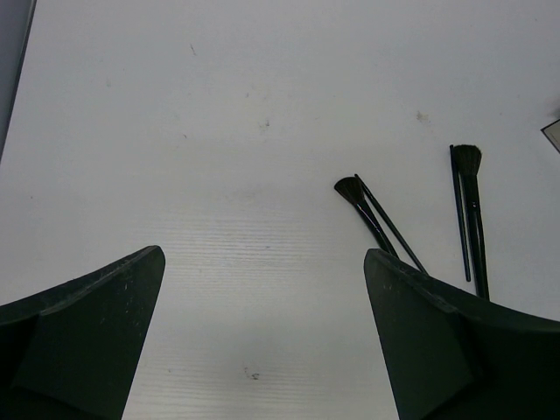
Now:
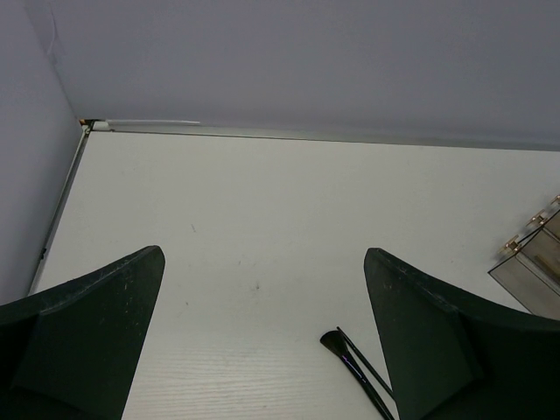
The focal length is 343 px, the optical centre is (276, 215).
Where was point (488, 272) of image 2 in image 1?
[542, 129]
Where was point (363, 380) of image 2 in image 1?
[377, 229]
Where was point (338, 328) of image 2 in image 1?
[356, 175]
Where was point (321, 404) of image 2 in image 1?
[328, 250]
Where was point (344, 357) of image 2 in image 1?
[359, 206]
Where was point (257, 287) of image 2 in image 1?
[267, 124]
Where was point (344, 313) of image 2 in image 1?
[364, 158]
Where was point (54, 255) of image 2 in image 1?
[29, 71]
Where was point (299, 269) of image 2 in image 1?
[318, 107]
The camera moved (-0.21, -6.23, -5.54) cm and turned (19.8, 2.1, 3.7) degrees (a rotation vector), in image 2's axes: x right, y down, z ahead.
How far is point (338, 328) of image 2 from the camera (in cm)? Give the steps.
Match in image 1: (356, 175)
Lens distortion: small
Corrected for the turn = (356, 175) rotated by (-19.8, -2.1, -3.7) degrees = (345, 290)
Parallax in y = 290 − 328 = -38 px
Pixels from centre = 290 − 215 = 75 px
Depth = (focal length × move down − pixels from centre × move ahead) / parallax = (343 × (-6.23) − 75 × (-5.54)) / (-38) = (-2136.89 − (-415.5)) / (-38) = -1721.39 / (-38) = 45.3 cm
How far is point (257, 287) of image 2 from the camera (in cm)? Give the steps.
Match in image 1: (267, 124)
Lens distortion: small
Corrected for the turn = (267, 124) rotated by (-19.8, -2.1, -3.7) degrees = (253, 246)
Parallax in y = 246 − 287 = -41 px
Pixels from centre = 246 − 215 = 31 px
Depth = (focal length × move down − pixels from centre × move ahead) / parallax = (343 × (-6.23) − 31 × (-5.54)) / (-41) = (-2136.89 − (-171.74)) / (-41) = -1965.15 / (-41) = 47.9 cm
